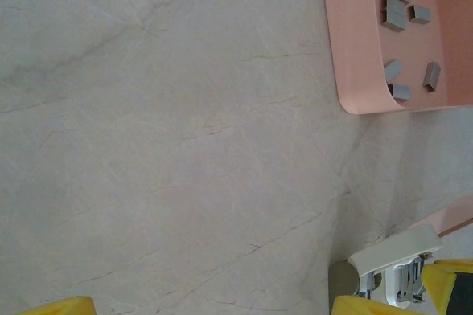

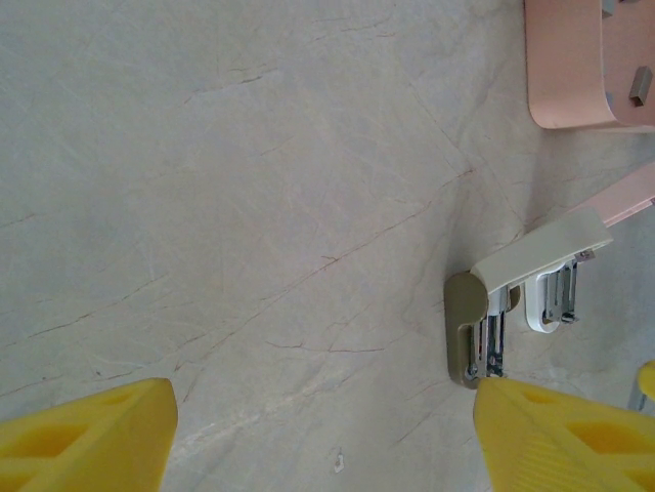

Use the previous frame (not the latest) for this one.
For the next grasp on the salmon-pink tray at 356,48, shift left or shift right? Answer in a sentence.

In the photo, the salmon-pink tray at 356,48 is found to the right of the gripper.

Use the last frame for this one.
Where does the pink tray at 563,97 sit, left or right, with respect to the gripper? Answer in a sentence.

Relative to the gripper, the pink tray at 563,97 is on the right.

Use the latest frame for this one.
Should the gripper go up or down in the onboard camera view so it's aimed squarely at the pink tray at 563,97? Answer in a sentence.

To be aimed dead at the pink tray at 563,97, I should move in my camera view up.

